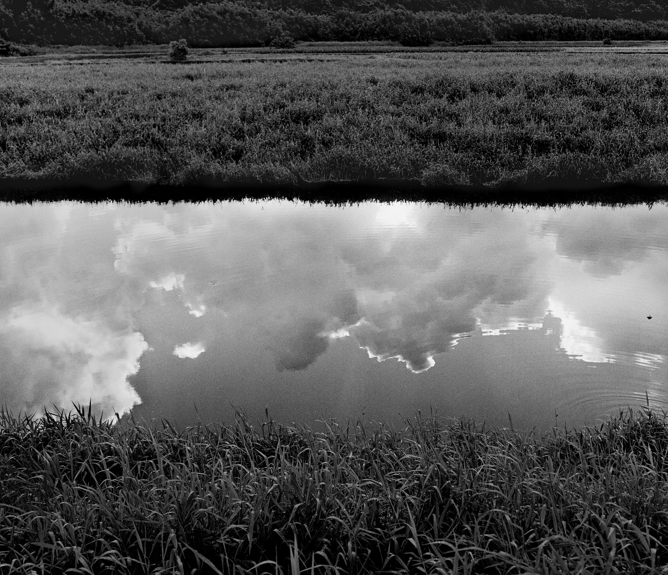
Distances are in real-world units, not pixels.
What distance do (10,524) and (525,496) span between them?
3073 millimetres

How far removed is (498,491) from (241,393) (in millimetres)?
2664

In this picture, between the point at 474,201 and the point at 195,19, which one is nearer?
the point at 474,201

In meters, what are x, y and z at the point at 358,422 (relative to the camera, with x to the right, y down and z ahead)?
(0.19, 1.05, 4.32)

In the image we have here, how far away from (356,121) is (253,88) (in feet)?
21.0

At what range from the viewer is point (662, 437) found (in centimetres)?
427

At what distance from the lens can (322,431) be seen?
472 centimetres

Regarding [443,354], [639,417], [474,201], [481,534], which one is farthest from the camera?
[474,201]

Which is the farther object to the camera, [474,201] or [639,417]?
[474,201]

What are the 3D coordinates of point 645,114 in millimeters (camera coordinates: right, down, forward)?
(8199, -4558, 14717)

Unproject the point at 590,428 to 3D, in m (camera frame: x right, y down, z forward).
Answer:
(2.11, 1.16, 4.58)

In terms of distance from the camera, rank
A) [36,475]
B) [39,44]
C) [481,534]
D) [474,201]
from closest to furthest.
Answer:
[481,534], [36,475], [474,201], [39,44]

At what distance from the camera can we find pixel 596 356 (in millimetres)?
5539

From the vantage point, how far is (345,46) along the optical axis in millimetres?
53152

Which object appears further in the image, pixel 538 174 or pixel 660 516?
pixel 538 174

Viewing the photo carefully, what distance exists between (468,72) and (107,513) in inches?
819

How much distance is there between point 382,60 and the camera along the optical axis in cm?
3296

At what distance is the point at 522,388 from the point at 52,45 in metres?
81.3

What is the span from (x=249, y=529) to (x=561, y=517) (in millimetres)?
1685

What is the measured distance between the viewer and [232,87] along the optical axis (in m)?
20.3

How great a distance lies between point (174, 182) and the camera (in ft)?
40.3

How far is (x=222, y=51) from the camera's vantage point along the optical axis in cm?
4937

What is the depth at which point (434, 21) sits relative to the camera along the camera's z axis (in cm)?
6665
